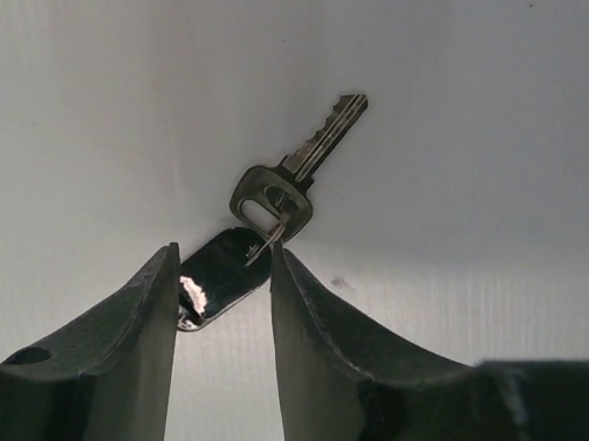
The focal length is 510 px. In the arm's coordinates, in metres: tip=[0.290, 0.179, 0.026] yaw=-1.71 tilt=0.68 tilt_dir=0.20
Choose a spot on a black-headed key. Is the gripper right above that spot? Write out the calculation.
Black-headed key: at (278, 187)
Going straight down, the gripper lands at: (235, 245)
Error right in the picture ≈ 0.012 m
Error up in the picture ≈ 0.020 m
Picture right, in the arm's axes = (cos(yaw), sin(yaw)) = (cos(-1.71), sin(-1.71)) = (-0.139, -0.990)
Picture up, in the arm's axes = (-sin(yaw), cos(yaw)) = (0.990, -0.139)
Move = error right × picture right + error up × picture up = 0.012 × (-0.139, -0.990) + 0.020 × (0.990, -0.139) = (0.018, -0.015) m
New position = tip + move = (0.290, 0.179) + (0.018, -0.015) = (0.308, 0.164) m
Length of the move = √(0.018² + (-0.015)²) = 0.023 m
Lined up (within 0.02 m)? 0.023 ≥ 0.02, so no
